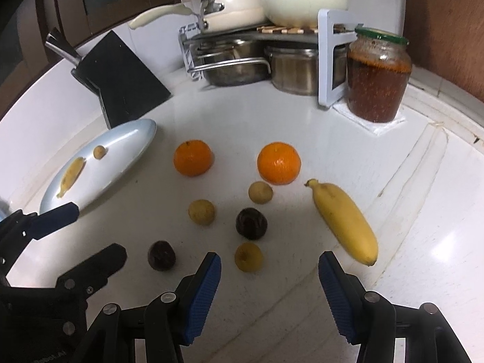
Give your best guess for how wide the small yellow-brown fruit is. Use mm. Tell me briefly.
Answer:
The estimated width of the small yellow-brown fruit is 23 millimeters.
